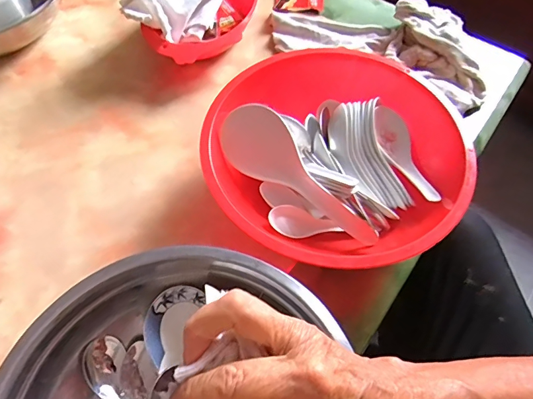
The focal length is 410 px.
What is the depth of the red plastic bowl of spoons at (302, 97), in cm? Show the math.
Opposite edges: (199, 159), (475, 159)
Real size: about 27.8 cm
Size in the image = 475 - 199 = 276 px
Depth = focal length * real size / size in the image = 410 * 27.8 / 276 = 41.3 cm
